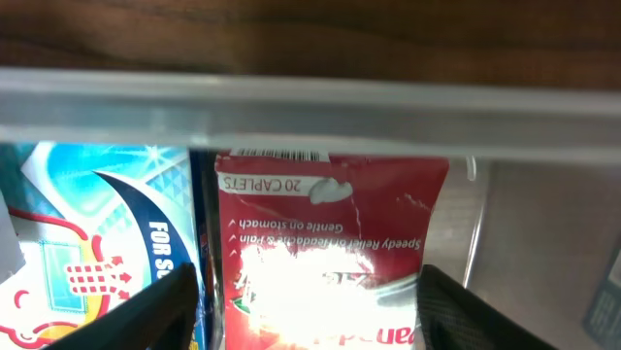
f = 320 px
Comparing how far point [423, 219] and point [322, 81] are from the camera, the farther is point [322, 81].
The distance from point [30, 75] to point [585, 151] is 22.6 centimeters.
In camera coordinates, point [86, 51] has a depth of 11.8 centimeters.
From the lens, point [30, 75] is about 12.0 centimeters away.
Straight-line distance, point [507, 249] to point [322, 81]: 11.5 centimeters.
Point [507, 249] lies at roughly 14.5 centimeters from the camera.
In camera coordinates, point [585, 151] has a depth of 13.2 centimeters.
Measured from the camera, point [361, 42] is 11.8 centimeters away.
